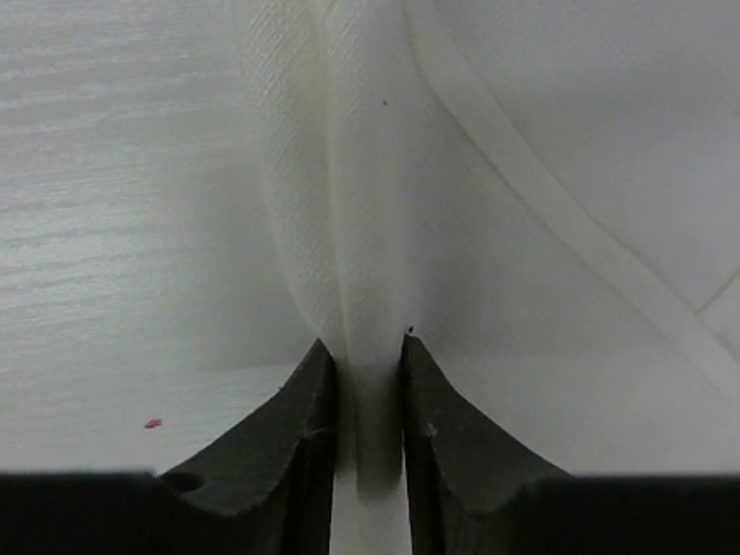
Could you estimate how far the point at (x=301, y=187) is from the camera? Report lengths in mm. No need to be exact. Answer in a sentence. Along the camera's viewing axis, the point at (x=301, y=187) is 137 millimetres out.
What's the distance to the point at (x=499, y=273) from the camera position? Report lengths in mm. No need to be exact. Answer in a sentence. The estimated depth of the point at (x=499, y=273) from the camera is 150 millimetres.
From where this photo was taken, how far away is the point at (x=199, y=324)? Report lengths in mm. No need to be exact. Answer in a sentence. From the lens, the point at (x=199, y=324) is about 145 millimetres away.
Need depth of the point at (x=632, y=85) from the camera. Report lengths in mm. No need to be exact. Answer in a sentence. The scene depth at the point at (x=632, y=85) is 142 millimetres.
